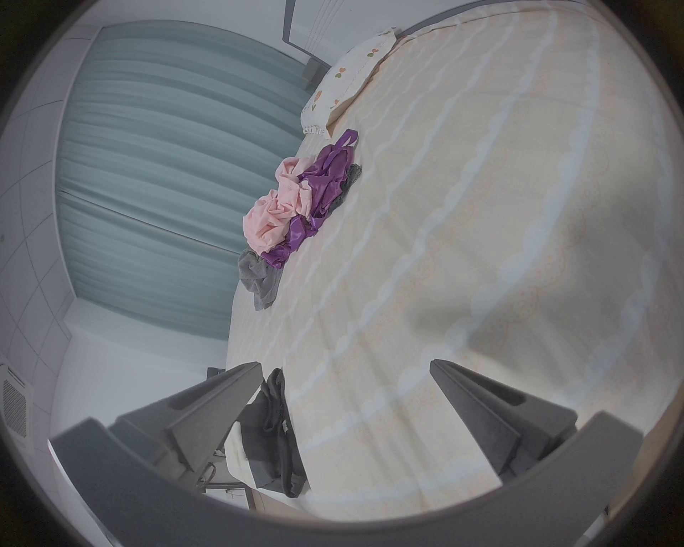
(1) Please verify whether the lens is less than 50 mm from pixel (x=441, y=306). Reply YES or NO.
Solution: NO
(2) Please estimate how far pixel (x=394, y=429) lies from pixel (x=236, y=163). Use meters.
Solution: 1.694 m
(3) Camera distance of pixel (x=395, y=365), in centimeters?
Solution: 14.0 cm
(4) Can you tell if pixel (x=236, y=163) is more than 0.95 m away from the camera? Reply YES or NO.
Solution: YES
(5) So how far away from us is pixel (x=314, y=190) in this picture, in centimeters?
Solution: 31.6 cm
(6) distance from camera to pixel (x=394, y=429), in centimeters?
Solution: 11.9 cm
